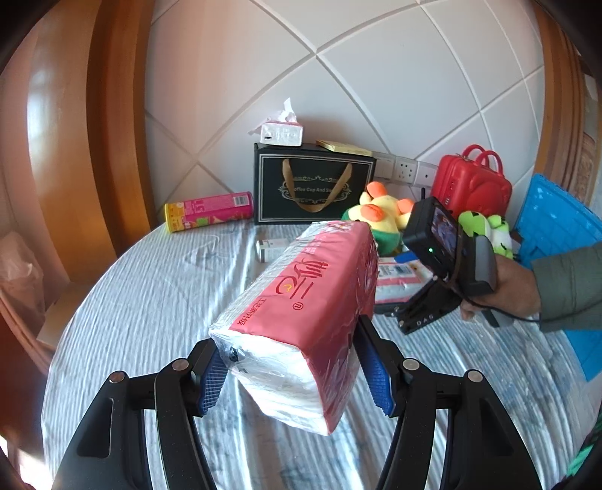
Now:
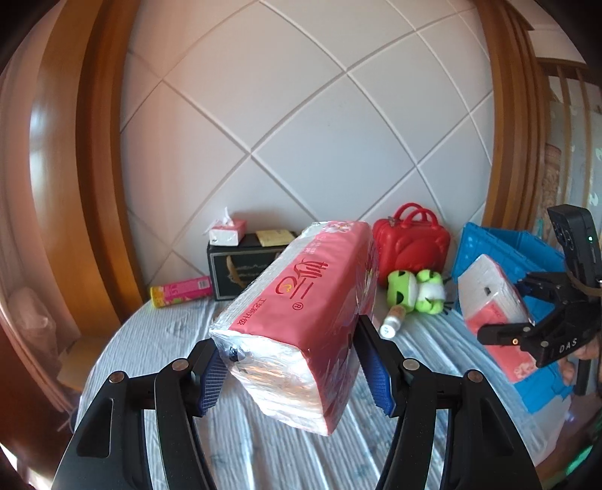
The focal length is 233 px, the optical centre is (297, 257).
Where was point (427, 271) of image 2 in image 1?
[498, 217]
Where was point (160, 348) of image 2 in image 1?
[175, 285]
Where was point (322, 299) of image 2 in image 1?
moved
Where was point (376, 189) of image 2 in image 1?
[444, 123]
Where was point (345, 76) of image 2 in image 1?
[419, 7]
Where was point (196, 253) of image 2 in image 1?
[229, 166]
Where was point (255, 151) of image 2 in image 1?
[321, 52]
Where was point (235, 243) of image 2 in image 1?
[297, 143]
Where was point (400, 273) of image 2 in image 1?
[473, 214]
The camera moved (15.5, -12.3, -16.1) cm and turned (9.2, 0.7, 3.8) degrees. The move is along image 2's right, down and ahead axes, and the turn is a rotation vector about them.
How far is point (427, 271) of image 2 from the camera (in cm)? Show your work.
Same point in image 1: (498, 217)
Lens distortion: too large to triangulate
Depth by eye ≈ 65.9 cm
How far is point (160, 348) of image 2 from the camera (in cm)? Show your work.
Same point in image 1: (175, 285)
Lens distortion: too large to triangulate
Depth by eye ≈ 50.2 cm
